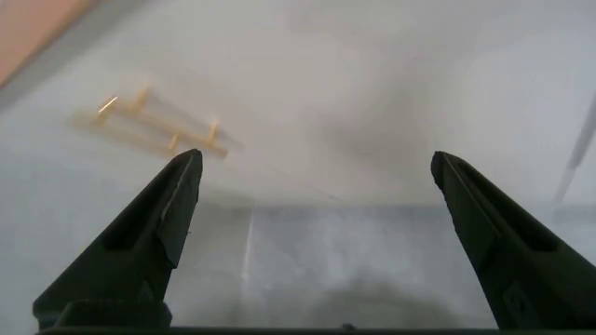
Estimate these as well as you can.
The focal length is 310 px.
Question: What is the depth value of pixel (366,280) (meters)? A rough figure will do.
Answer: around 0.80 m

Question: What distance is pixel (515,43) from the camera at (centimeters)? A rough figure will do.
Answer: around 21 cm

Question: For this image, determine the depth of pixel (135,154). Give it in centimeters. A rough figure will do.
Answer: around 52 cm

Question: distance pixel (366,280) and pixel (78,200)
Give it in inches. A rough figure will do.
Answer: around 28 in

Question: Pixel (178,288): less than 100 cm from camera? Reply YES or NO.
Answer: YES

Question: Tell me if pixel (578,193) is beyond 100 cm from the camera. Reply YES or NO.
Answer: NO

